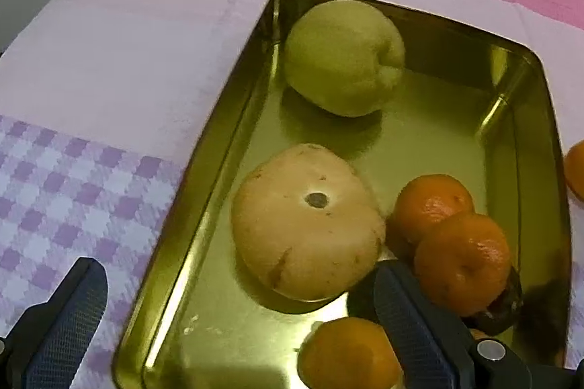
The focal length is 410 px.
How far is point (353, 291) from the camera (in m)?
0.183
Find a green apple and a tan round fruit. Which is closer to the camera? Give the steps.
Green apple: at (343, 54), depth ≈ 19.7 cm
Tan round fruit: at (310, 230), depth ≈ 15.0 cm
Depths: 15.0 < 19.7
Answer: tan round fruit
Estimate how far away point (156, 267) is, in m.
0.152
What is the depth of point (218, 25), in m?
0.288
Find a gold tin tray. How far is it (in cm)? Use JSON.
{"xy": [209, 348], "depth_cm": 17.2}
